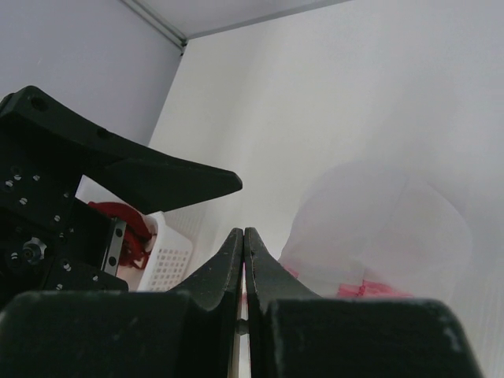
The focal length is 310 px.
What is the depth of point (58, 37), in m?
0.65
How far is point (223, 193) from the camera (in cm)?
19.3
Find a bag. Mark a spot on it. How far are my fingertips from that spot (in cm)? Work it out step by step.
Where the fingertips would meet: at (244, 233), depth ≈ 14.9 cm
Bag: at (375, 232), depth ≈ 36.1 cm
Ahead = object depth - fingertip depth = 36.1 - 14.9 = 21.2 cm
Right of the fingertips ≈ 14.9 cm
Down from the fingertips ≈ 2.8 cm
Straight-line distance = √(ahead² + right² + down²) = √(21.2² + 14.9² + 2.8²) = 26.1 cm
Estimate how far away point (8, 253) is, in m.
0.14
